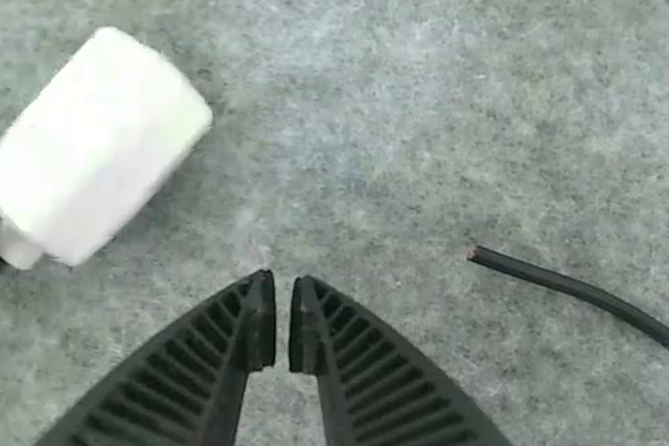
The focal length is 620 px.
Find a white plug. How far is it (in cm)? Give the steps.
Position in the image: (117, 117)
Edge pixels: (28, 108), (139, 208)
Apparent span = sqrt((139 - 28)^2 + (208 - 108)^2) = 149 px
Physical span ≈ 3.2 cm
Depth = focal length * physical span / apparent span = 620 * 3.2 / 149 = 13.3 cm
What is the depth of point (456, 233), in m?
0.167
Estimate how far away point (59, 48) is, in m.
0.163
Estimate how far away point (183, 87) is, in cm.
13.8
